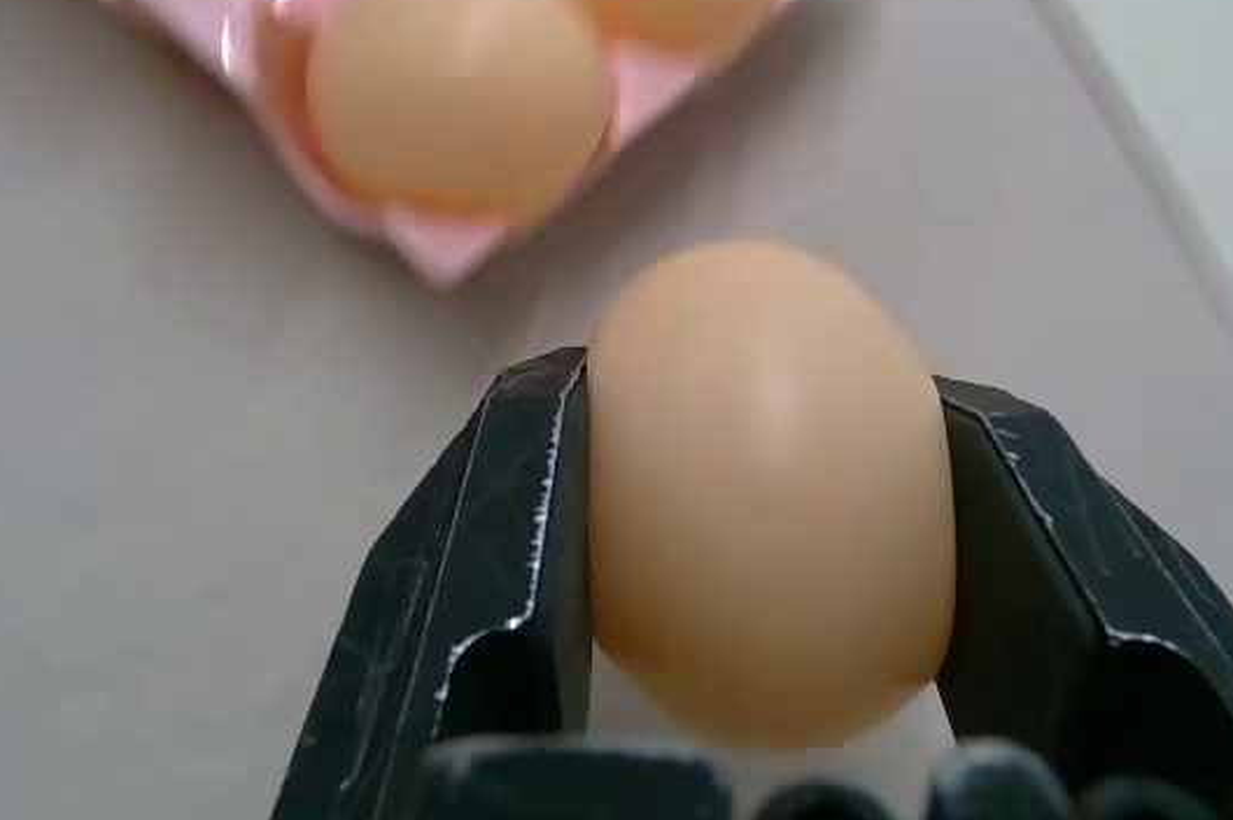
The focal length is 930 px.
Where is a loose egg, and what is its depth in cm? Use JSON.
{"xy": [765, 478], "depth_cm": 7.5}
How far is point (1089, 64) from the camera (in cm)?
23.9
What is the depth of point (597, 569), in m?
0.080
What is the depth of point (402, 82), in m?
0.116
